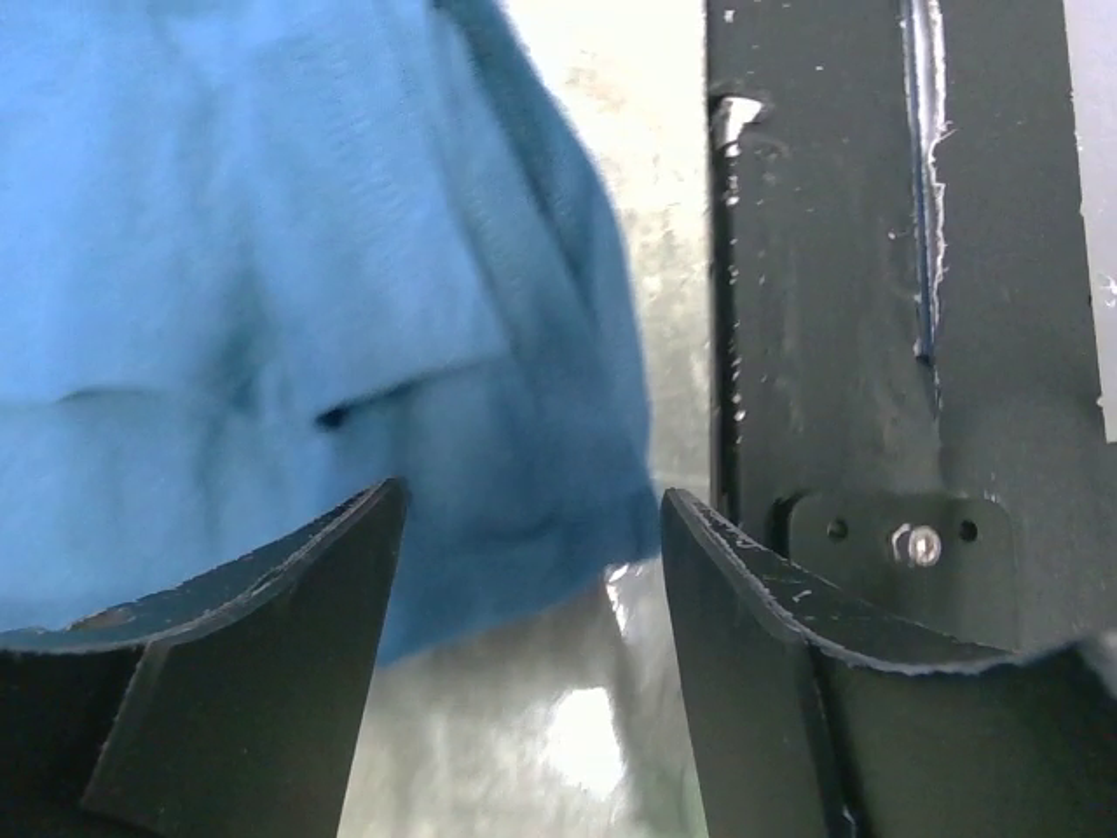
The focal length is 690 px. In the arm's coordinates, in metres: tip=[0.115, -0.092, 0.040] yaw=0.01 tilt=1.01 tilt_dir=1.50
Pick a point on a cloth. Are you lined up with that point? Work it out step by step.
Cloth: at (311, 254)
Where the gripper would land if lowered straight down: (519, 504)
Gap right in the image ≈ -0.056 m
Gap up in the image ≈ 0.065 m
Image right, in the arm's axes = (cos(yaw), sin(yaw)) = (cos(0.01), sin(0.01)) = (1.000, 0.010)
Image up, in the arm's axes = (-sin(yaw), cos(yaw)) = (-0.010, 1.000)
Move = gap right × image right + gap up × image up = -0.056 × (1.000, 0.010) + 0.065 × (-0.010, 1.000) = (-0.057, 0.064) m
New position = tip + move = (0.115, -0.092) + (-0.057, 0.064) = (0.058, -0.028) m
Distance to move = √((-0.057)² + 0.064²) = 0.086 m
Lined up (within 0.02 m)? 0.086 ≥ 0.02, so no
